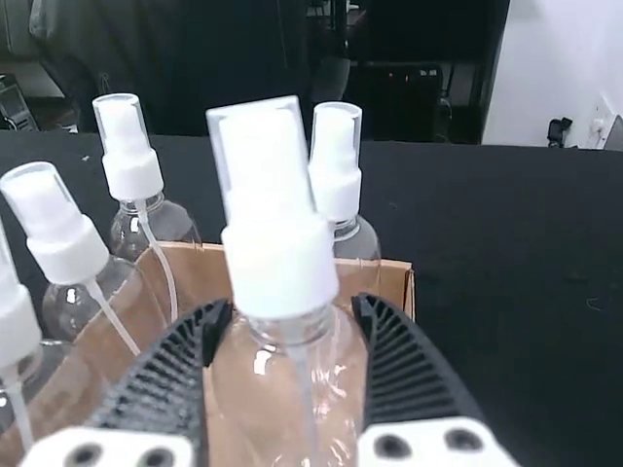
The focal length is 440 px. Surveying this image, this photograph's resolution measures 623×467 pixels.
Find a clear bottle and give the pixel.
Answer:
[289, 383]

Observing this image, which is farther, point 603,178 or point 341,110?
point 603,178

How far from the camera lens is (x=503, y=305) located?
0.843 feet

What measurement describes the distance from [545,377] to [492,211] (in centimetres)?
13.2

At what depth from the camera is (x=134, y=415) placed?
0.270 ft

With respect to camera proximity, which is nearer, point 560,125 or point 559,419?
point 559,419

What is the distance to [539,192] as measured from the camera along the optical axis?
1.081 feet

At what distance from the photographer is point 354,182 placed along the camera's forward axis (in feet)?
0.546

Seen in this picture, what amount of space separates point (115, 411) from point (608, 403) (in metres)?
0.224

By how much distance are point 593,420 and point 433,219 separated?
0.155 m

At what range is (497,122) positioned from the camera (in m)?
1.587

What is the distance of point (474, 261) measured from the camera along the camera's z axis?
0.934 ft

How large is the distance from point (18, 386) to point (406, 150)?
33.3cm

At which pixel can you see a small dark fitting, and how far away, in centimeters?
(559, 127), 139.0 centimeters

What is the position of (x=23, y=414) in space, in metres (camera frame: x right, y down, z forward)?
(-0.081, 0.054, 0.128)

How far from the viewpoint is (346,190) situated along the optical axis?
0.166 meters

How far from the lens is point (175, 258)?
0.210m

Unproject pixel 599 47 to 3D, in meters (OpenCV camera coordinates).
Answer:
(0.810, -0.502, 1.218)

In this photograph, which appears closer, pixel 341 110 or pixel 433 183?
pixel 341 110

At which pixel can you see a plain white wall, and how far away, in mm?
(555, 59), 1367 mm
